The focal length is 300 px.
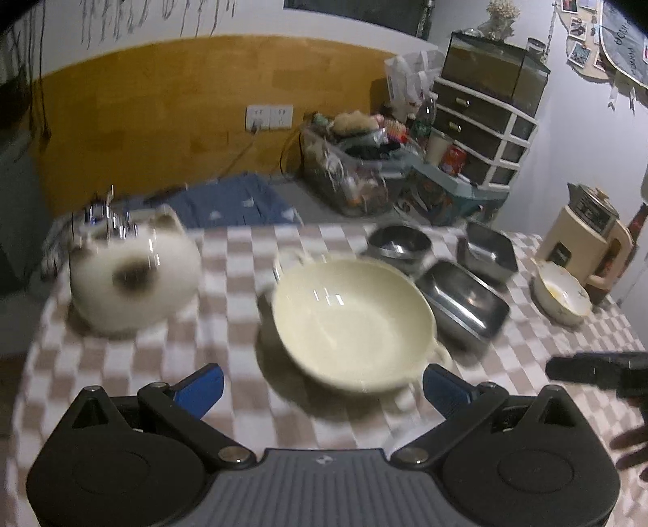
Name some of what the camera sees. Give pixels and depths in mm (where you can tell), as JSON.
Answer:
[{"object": "beige kettle", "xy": [587, 239]}, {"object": "cream two-handled bowl", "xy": [350, 322], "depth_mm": 377}, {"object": "white cat-shaped ceramic pot", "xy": [134, 276], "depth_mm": 274}]

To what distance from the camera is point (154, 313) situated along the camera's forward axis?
0.315m

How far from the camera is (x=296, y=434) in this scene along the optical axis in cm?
26.9

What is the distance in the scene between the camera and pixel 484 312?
0.407 meters

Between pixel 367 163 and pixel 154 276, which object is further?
pixel 367 163

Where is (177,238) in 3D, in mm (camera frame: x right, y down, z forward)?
(-166, -68, 315)

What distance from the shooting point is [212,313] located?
355 millimetres

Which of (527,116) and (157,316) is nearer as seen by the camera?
(157,316)

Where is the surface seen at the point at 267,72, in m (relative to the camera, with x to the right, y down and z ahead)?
(-0.189, -0.760, 0.808)

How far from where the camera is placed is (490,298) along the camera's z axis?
0.398 m

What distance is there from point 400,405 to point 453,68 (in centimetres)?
103.3

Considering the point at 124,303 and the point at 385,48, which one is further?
the point at 385,48

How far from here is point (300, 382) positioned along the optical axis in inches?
12.23

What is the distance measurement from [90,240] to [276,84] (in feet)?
2.978

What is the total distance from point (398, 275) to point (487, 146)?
687 millimetres

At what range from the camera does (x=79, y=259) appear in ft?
0.811

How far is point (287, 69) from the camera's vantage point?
82.5 centimetres

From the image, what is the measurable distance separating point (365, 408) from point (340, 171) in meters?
0.767
